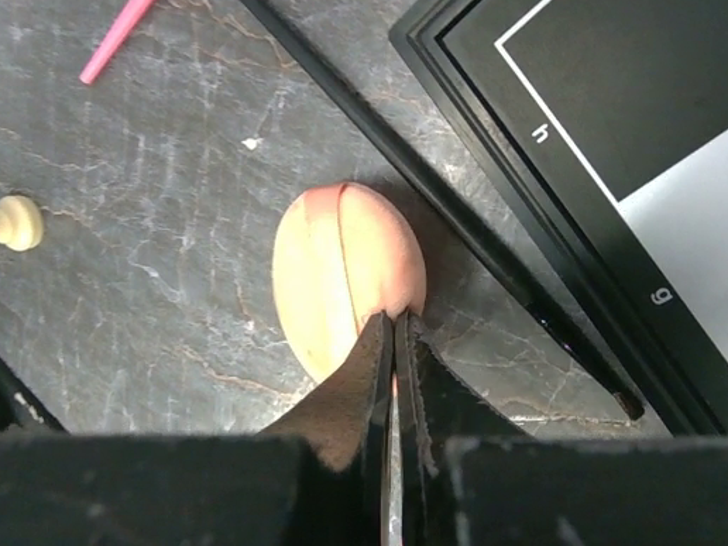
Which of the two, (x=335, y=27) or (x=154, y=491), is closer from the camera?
(x=154, y=491)

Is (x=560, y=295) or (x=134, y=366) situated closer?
(x=560, y=295)

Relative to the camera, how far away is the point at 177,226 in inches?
8.15

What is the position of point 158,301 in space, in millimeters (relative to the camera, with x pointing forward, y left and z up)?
(220, 72, -10)

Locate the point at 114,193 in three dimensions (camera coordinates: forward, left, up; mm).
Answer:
(218, 87, 28)

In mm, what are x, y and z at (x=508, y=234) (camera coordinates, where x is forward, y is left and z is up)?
(152, -37, 10)

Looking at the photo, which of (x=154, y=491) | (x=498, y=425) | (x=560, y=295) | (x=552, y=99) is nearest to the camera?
(x=154, y=491)

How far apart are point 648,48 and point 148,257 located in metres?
0.174

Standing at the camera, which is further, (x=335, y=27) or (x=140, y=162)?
(x=140, y=162)

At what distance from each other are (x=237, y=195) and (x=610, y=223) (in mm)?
120

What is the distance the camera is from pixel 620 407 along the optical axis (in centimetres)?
14.9

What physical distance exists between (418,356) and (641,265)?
0.043 meters

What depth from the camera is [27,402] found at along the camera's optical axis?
0.274 metres

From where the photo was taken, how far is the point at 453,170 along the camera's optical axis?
0.156 meters

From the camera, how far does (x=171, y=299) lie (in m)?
0.216

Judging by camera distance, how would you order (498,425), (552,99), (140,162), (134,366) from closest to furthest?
(498,425), (552,99), (140,162), (134,366)

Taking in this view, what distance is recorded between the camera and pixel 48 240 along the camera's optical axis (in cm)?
24.1

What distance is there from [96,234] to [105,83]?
0.054 meters

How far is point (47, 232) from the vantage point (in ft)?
0.790

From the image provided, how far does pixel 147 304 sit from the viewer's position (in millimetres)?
223

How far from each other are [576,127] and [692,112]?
0.061 feet

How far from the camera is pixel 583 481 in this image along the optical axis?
32 millimetres

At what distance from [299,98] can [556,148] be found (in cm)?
8.8
